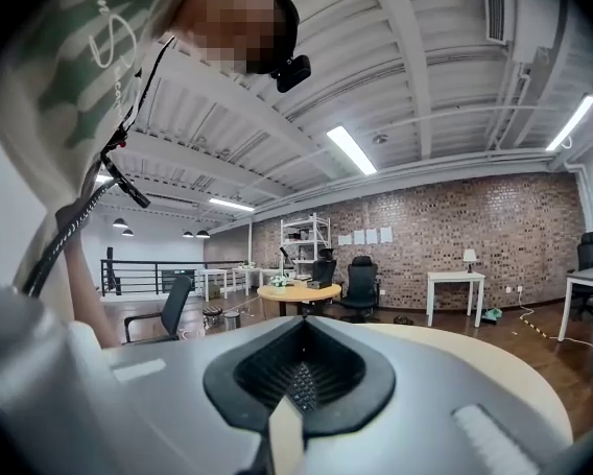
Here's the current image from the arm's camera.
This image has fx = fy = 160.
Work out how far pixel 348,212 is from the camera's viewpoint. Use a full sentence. The z-distance from the camera to pixel 348,212 is 3.32 m.
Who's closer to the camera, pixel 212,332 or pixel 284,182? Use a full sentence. From the camera's viewpoint, the closer of pixel 212,332 and pixel 284,182 is pixel 212,332.
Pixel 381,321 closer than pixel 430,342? nope
